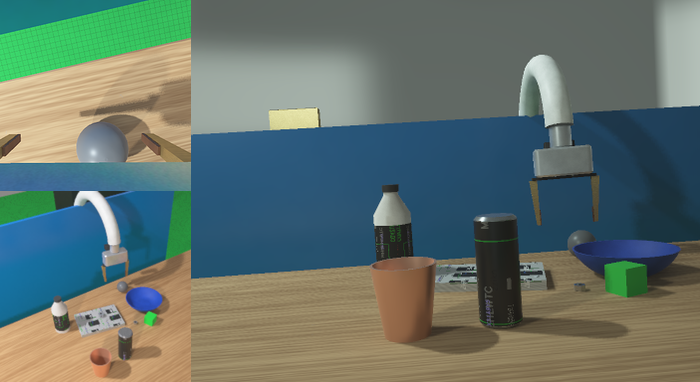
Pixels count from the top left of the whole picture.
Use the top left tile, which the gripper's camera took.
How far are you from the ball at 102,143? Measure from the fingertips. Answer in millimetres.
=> 28mm in a straight line.
